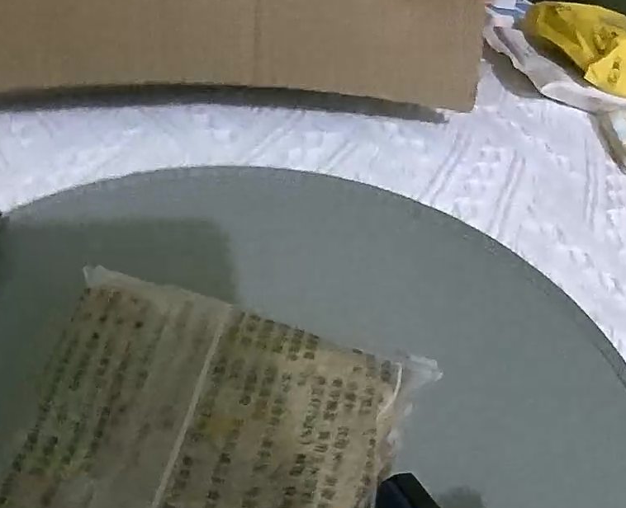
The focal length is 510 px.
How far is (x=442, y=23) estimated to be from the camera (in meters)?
0.213

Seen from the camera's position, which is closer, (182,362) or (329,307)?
(182,362)

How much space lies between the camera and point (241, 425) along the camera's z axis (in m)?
0.122

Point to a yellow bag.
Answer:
[609, 49]

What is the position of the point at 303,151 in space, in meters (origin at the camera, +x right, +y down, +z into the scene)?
(-0.003, -0.045, 0.221)

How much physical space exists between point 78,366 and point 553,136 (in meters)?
0.274

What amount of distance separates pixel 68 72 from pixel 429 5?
16.2cm

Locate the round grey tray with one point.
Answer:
[552,388]

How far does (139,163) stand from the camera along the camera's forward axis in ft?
0.661

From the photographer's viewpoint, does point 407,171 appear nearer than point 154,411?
No

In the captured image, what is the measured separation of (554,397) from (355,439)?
0.245ft

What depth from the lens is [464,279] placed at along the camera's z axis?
179mm

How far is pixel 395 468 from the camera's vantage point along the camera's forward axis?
0.126 metres

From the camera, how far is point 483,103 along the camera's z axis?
0.282 metres

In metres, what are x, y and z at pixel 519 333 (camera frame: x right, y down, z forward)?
(0.073, 0.024, 0.165)

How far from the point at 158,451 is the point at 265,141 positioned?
14.7cm

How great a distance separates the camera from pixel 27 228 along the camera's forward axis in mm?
165

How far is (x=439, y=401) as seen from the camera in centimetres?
14.3

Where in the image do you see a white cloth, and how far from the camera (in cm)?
(594, 205), 23.1 cm

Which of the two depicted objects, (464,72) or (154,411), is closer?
(154,411)
